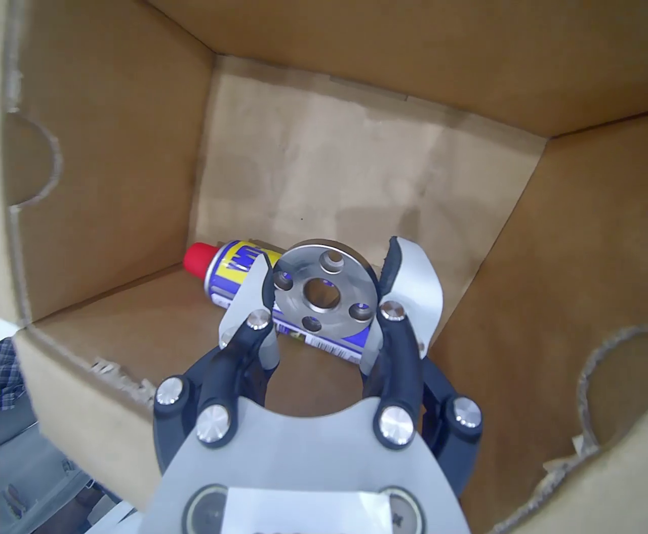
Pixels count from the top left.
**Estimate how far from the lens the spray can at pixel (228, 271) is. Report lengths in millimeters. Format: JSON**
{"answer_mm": 200}

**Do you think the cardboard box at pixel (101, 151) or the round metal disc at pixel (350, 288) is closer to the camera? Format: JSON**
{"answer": "round metal disc"}

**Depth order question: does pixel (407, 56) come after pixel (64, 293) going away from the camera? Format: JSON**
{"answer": false}

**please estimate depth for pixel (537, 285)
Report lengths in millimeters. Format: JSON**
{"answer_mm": 136}

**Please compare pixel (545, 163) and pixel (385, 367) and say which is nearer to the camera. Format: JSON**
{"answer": "pixel (385, 367)"}

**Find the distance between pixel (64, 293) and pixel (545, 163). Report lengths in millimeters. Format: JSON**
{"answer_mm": 360}

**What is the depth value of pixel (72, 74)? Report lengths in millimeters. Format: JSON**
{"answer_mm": 119}

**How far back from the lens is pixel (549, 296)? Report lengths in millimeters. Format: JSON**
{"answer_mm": 125}

